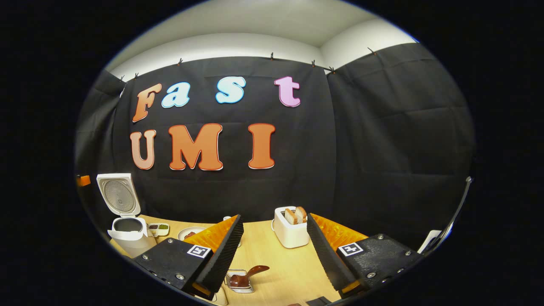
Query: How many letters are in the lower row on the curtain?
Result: There are three letters in the lower row.
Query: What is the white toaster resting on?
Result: The white toaster is resting on the light wooden table.
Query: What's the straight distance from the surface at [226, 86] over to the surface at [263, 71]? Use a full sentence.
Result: Measured in 3D, the distance from the surface at [226, 86] to the surface at [263, 71] is 29.5 cm.
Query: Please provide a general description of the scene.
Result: A fisheye view shows a light wooden table with several kitchen items on it, standing before a dark curtain hung with large colourful letters. Two gripper fingers with dark and orange parts extend into the view from the lower edges.
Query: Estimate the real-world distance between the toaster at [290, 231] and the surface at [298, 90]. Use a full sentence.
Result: Taking depth into account, the toaster at [290, 231] and the surface at [298, 90] are 97.2 cm apart.
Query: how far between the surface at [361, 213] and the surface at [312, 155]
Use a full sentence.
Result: The 3D distance between the surface at [361, 213] and the surface at [312, 155] comes to 56.1 cm.
